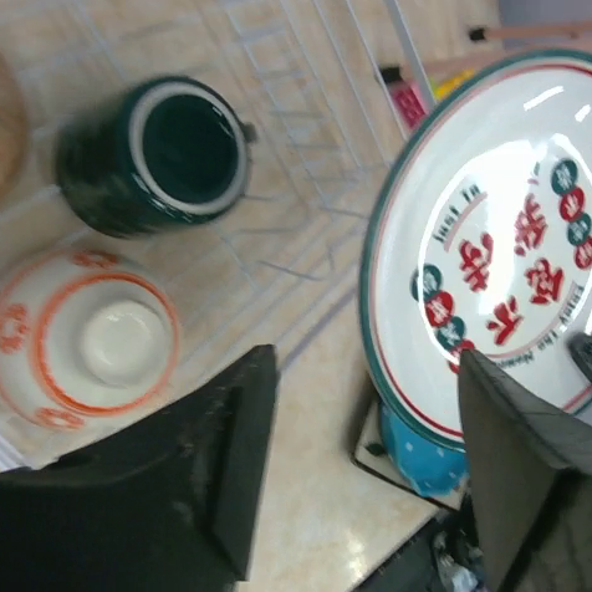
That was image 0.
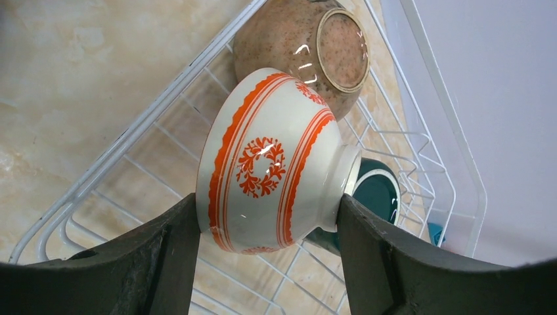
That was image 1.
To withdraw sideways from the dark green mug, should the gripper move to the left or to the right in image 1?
Left.
